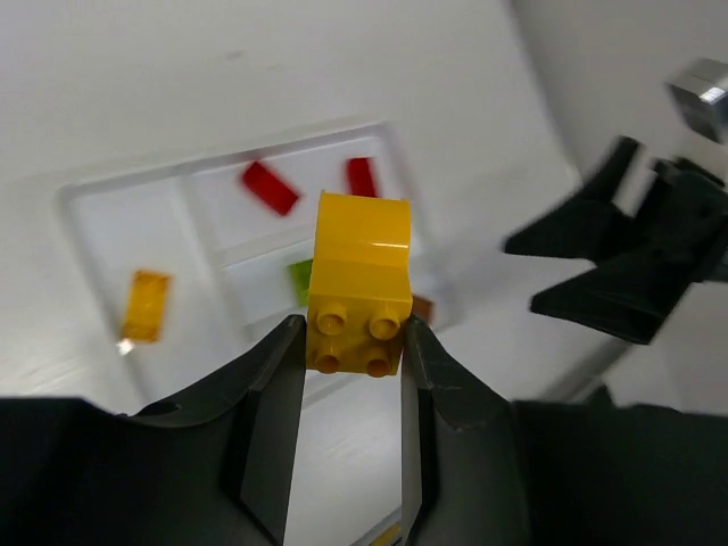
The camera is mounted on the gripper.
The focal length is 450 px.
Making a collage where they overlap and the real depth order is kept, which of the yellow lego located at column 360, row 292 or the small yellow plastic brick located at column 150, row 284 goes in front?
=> the yellow lego
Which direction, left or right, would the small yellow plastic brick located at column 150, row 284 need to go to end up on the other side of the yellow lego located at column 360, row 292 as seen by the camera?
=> right
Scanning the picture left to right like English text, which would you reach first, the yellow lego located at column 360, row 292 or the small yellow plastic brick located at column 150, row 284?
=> the small yellow plastic brick
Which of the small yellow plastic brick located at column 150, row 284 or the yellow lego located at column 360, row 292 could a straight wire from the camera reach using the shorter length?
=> the yellow lego
